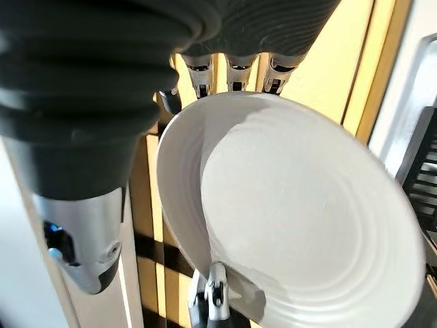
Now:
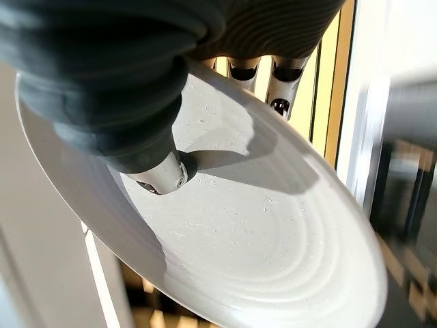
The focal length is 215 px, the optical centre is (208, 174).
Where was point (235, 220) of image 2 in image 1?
[262, 119]
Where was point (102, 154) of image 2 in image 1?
on the gripper
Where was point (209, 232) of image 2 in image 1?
[227, 142]
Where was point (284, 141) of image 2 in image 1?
moved
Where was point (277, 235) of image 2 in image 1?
[316, 131]
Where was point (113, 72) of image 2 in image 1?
on the gripper
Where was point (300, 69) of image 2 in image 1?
on the gripper
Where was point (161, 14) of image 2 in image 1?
on the gripper
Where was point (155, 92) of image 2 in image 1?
on the gripper
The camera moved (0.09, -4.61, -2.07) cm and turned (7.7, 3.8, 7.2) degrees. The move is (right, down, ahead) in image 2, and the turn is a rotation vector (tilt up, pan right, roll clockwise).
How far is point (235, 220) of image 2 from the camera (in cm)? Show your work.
Same point in image 1: (262, 119)
Lens distortion: small
Corrected for the turn = (262, 119) rotated by (-7.7, -3.8, -7.2) degrees = (241, 144)
Shift in y = 144 - 220 = -76 px
Pixels from centre = 144 - 174 = -30 px
Depth = (focal length × move down - pixels from centre × move ahead) / shift = (215 × (-4.61) - (-30) × (-2.07)) / (-76) = (-991.15 - 62.1) / (-76) = -1053.25 / (-76) = 13.9 cm
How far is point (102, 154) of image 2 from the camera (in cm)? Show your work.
Same point in image 1: it moves with the camera, so can't triangulate
Estimated depth ≈ 6.1 cm
